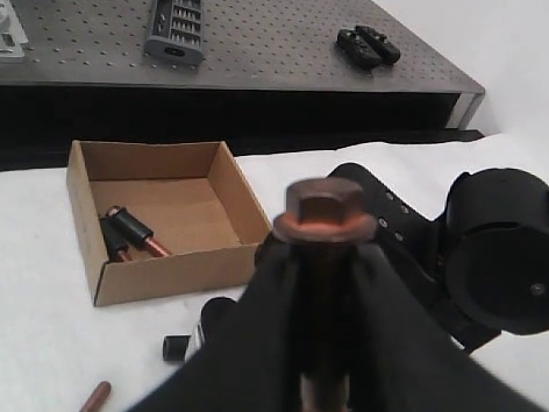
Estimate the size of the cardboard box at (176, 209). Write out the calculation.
Actual size ≈ 15.7 cm
Endpoints: (76, 225), (255, 198)
Apparent size = √((255 − 76)² + (225 − 198)²) = 181 px
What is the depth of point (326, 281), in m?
0.105
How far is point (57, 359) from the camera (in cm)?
40.1
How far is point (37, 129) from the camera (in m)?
0.595
